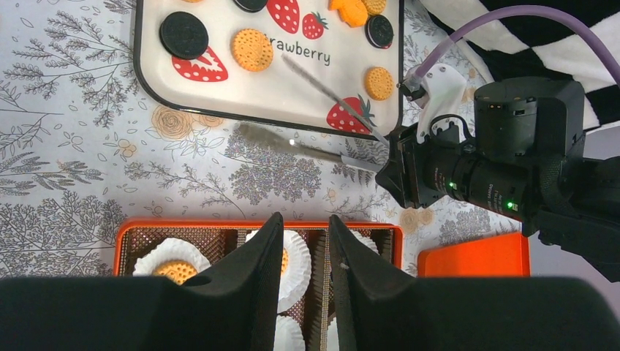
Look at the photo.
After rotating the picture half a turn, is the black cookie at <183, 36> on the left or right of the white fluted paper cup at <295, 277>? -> right
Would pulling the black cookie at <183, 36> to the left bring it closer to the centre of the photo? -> no
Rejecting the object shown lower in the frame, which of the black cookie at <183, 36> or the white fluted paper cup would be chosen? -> the black cookie
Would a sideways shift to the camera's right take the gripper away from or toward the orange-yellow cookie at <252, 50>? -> away from
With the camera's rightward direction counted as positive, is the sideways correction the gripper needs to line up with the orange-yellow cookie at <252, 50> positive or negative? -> negative
